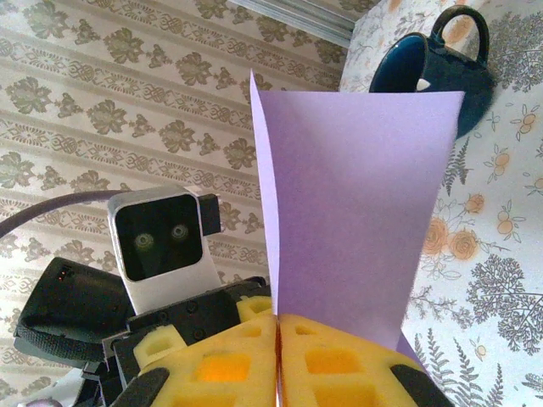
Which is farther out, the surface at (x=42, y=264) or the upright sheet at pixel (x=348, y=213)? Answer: The farther one is the surface at (x=42, y=264).
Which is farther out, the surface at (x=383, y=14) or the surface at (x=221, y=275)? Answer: The farther one is the surface at (x=221, y=275).
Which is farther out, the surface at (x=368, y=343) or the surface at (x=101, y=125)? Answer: The farther one is the surface at (x=101, y=125).
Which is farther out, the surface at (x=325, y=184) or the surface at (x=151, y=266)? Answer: The farther one is the surface at (x=151, y=266).
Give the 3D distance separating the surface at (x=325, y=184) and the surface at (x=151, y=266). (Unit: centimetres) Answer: Somewhere around 11.2 centimetres.
